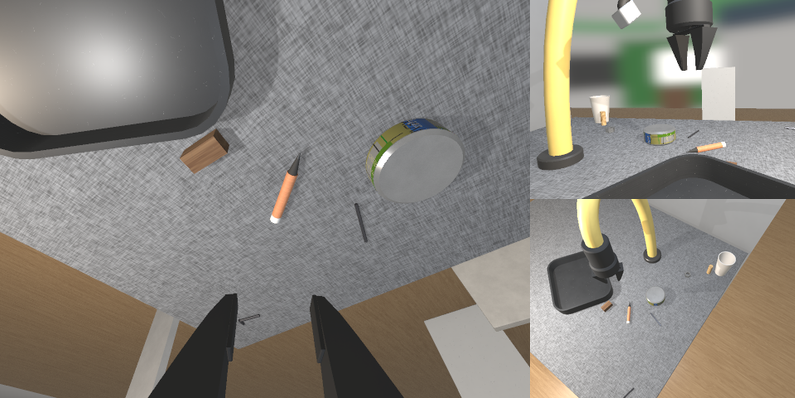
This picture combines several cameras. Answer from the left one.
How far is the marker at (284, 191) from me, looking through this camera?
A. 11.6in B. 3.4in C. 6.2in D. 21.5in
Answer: A.
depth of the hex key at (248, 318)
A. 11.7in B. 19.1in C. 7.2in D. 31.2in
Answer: B.
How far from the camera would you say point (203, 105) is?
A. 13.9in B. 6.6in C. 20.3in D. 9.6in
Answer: D.
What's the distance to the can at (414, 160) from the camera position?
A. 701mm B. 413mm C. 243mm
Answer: C.
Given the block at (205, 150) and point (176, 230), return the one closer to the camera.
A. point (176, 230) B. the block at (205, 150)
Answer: B.
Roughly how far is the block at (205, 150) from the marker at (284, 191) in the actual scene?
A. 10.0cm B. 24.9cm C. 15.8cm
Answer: A.
